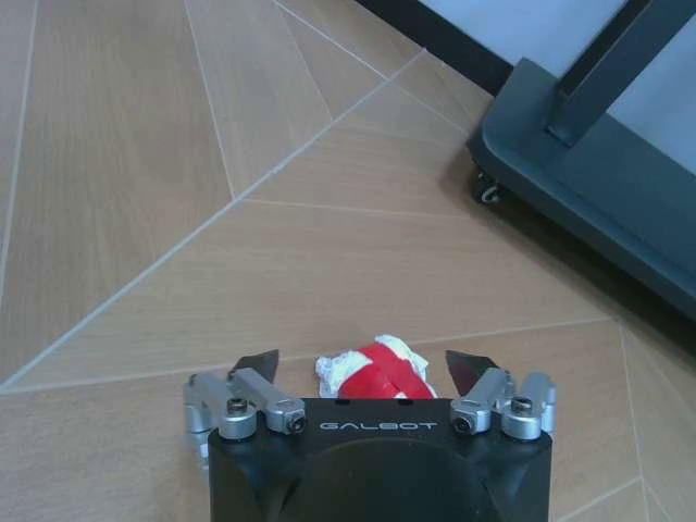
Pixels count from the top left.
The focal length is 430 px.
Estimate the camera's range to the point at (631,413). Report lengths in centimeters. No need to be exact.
Somewhere near 38 centimeters.
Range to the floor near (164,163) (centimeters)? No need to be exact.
Somewhere near 32 centimeters.
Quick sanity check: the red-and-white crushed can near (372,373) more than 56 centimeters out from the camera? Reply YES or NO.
NO
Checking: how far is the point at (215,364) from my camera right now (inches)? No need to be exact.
Depth: 10 inches.
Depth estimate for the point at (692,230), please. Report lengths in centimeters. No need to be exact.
That's 51 centimeters.
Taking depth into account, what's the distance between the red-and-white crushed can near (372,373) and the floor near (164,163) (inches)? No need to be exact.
My estimate is 9 inches.
